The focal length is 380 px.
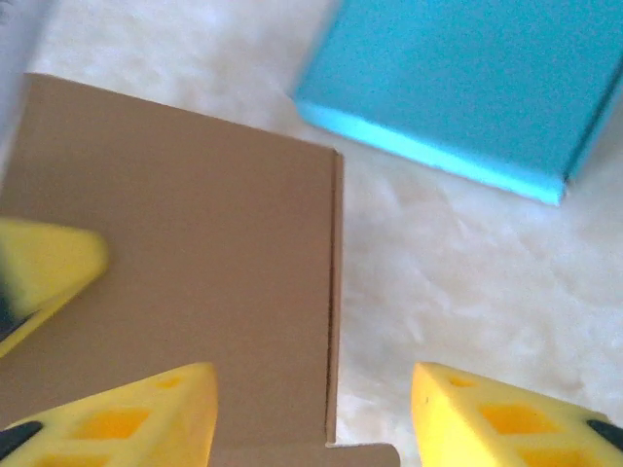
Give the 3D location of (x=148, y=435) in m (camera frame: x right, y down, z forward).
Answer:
(-0.026, 0.031, 0.060)

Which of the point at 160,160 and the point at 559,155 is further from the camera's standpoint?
the point at 559,155

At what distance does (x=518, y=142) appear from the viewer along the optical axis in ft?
0.70

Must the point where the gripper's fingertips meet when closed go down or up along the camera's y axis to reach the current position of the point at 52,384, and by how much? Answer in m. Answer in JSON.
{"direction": "down", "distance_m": 0.021}

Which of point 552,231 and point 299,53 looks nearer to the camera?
point 552,231

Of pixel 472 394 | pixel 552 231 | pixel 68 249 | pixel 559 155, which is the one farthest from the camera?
pixel 552 231

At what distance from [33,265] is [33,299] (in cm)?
1.3

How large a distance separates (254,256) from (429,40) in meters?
0.19

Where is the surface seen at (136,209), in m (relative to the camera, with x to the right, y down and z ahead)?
(-0.079, -0.013, 0.171)

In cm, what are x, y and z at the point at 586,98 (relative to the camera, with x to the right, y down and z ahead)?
(14.7, -7.4, 20.2)

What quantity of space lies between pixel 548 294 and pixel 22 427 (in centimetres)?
24.0

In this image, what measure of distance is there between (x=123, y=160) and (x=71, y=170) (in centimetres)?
2.1

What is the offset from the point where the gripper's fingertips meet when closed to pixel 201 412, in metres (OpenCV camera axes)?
(-0.024, 0.002, -0.012)

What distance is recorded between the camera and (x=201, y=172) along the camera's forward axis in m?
0.19

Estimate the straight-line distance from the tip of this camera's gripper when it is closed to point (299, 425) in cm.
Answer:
9.7

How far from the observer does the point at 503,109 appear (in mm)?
220

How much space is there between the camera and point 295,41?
1.130 ft

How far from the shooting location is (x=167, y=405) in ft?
0.23

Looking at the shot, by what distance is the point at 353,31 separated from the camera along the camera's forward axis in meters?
0.28

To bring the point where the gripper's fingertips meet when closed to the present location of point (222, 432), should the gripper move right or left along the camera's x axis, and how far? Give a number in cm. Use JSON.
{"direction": "left", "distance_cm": 3.9}

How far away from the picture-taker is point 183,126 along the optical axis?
18.8cm

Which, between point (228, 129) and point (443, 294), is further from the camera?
point (443, 294)

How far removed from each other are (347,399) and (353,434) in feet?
0.07

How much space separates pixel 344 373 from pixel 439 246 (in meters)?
0.11

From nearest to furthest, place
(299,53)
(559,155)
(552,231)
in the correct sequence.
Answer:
(559,155) → (552,231) → (299,53)

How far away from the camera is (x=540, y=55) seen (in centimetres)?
21.7

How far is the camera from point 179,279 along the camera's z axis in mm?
172
